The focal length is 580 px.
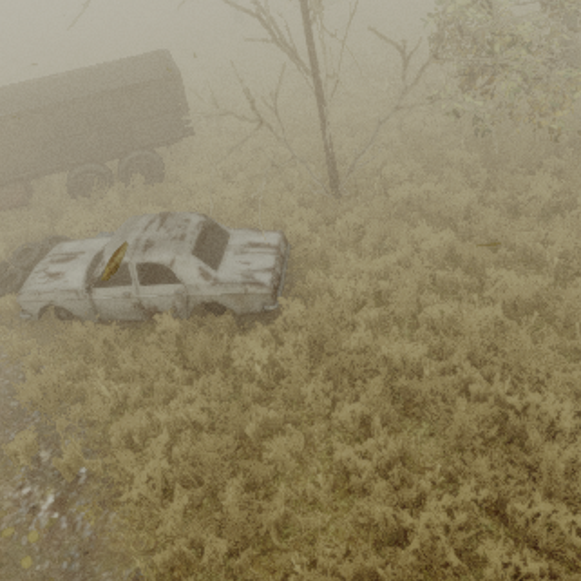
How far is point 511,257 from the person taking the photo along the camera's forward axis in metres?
9.19

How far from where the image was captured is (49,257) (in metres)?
9.85

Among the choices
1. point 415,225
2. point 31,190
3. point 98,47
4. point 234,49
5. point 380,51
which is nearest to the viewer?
point 415,225

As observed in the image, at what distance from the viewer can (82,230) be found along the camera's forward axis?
1140cm

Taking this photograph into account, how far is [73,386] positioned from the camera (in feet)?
27.0

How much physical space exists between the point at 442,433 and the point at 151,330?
479 centimetres

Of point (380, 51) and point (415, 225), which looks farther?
point (380, 51)

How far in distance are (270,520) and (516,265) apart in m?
5.40

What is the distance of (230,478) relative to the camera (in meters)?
6.71

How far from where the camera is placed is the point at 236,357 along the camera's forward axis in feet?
26.7

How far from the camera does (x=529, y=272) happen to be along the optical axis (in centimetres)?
912

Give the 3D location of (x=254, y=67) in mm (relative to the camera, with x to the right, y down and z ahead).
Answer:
(-1275, -7826, 19278)

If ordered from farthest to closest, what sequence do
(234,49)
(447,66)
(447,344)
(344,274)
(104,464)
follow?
(234,49), (447,66), (344,274), (447,344), (104,464)

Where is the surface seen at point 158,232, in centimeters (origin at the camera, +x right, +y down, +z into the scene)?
(-210, -94, 898)

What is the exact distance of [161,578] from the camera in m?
6.23

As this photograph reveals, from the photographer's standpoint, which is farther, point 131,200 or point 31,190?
point 31,190

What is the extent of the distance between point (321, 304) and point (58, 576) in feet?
14.0

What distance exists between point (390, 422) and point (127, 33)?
2730cm

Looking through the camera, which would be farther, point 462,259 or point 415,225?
point 415,225

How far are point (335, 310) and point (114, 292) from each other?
3.43 m

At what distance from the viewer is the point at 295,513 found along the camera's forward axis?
6586 millimetres

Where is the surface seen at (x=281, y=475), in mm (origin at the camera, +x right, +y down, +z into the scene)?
(-128, 2014, 6960)

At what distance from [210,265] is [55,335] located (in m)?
2.83
